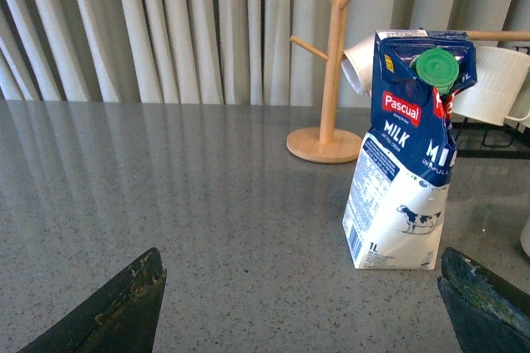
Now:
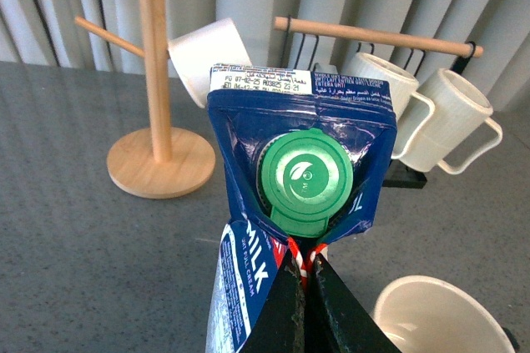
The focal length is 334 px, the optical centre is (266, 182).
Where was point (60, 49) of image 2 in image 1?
[230, 91]
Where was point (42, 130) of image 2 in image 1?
[233, 133]
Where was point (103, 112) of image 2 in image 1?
[268, 124]
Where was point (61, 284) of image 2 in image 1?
[287, 200]
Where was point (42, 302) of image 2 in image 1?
[280, 207]
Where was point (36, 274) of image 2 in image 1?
[269, 195]
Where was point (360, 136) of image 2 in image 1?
moved
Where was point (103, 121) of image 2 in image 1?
[270, 128]
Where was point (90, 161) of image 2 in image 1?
[273, 147]
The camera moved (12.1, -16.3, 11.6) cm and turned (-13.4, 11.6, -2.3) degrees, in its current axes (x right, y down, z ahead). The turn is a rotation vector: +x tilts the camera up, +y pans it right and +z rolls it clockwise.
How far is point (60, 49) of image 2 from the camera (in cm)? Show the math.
In image 1: (230, 91)
Lens distortion: small
Corrected for the turn = (230, 91) rotated by (13.4, -11.6, 2.3) degrees = (157, -10)
Shift in x = 157 − 60 = 97 px
Pixels from centre = 157 − 266 = -109 px
Depth = (focal length × move right − pixels from centre × move ahead) / shift = (334 × 12.1 − (-109) × 11.6) / 97 = (4041.4 − (-1264.4)) / 97 = 5305.8 / 97 = 54.7 cm
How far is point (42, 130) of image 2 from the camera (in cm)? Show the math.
In image 1: (233, 133)
Lens distortion: small
Corrected for the turn = (233, 133) rotated by (13.4, -11.6, 2.3) degrees = (161, 41)
Shift in x = 161 − 42 = 119 px
Pixels from centre = 161 − 266 = -105 px
Depth = (focal length × move right − pixels from centre × move ahead) / shift = (334 × 12.1 − (-105) × 11.6) / 119 = (4041.4 − (-1218)) / 119 = 5259.4 / 119 = 44.2 cm
